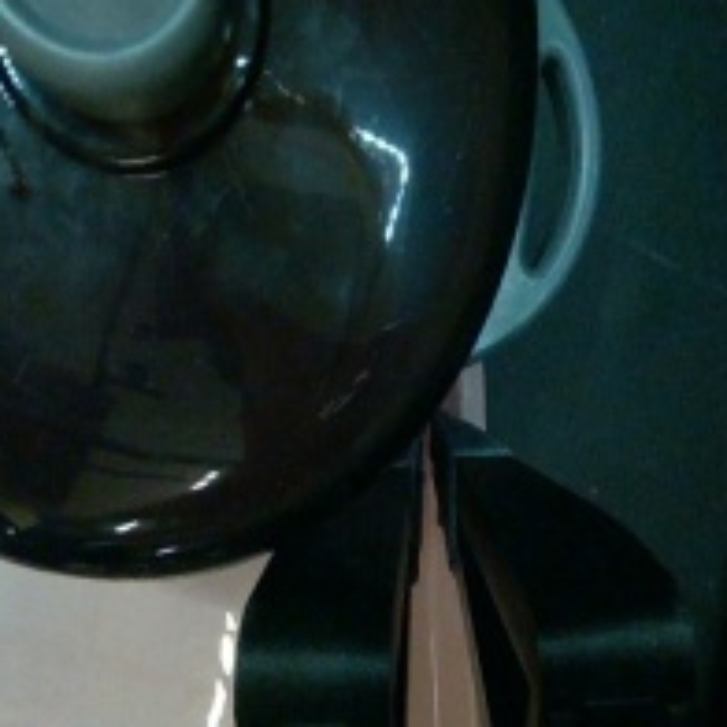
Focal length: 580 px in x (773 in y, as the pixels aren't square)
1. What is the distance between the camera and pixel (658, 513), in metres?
roughly 0.165 m
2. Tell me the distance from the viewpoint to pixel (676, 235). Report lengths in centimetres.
roughly 16.4 cm
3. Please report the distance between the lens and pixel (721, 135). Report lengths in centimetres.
roughly 16.3 cm
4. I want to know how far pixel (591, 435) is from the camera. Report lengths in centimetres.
roughly 16.4 cm
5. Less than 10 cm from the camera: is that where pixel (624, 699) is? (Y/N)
Y
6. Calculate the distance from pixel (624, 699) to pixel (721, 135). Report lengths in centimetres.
roughly 14.3 cm
